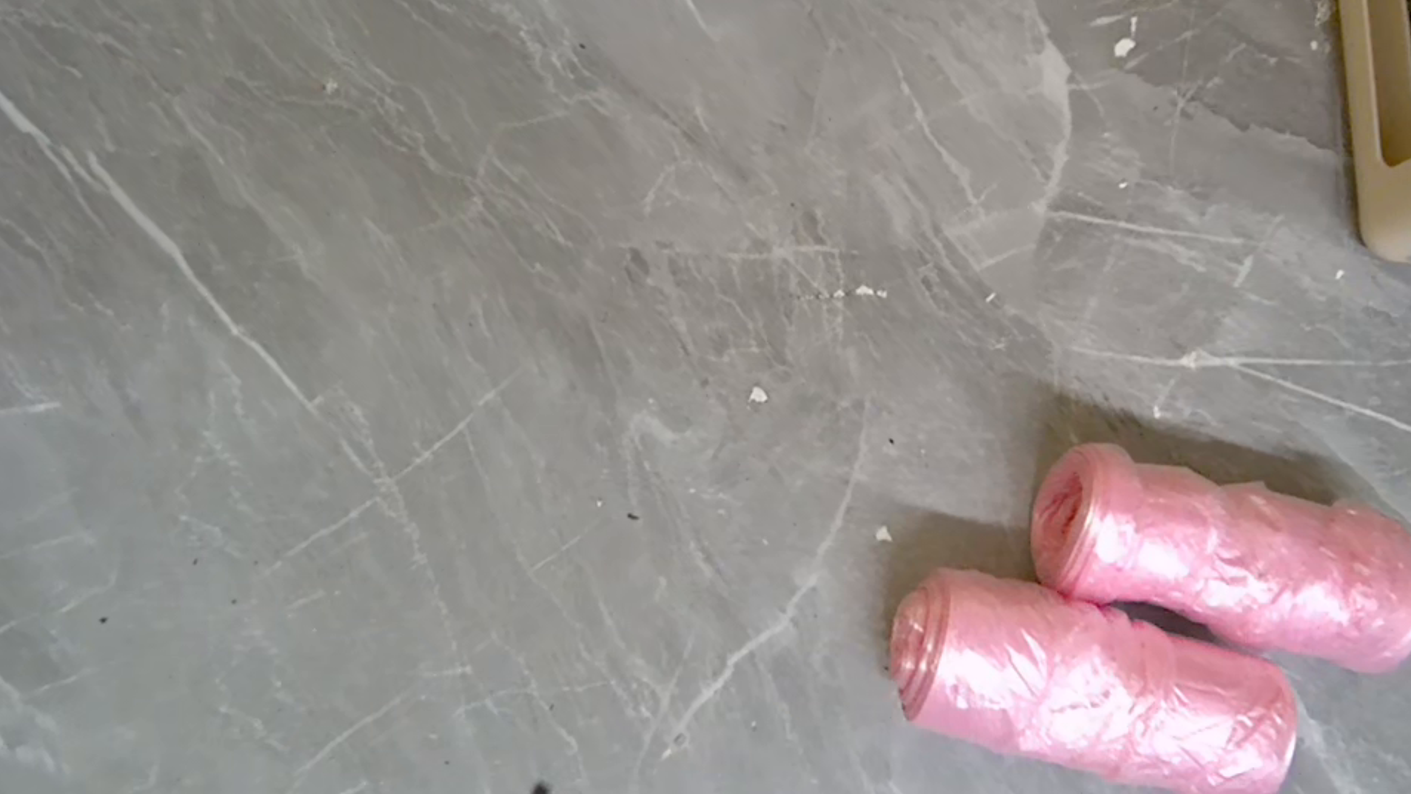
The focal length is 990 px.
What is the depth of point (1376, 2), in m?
0.308
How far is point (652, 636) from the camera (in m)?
0.259
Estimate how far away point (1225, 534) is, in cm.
25.7
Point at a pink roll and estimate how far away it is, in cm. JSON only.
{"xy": [1294, 575], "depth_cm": 25.7}
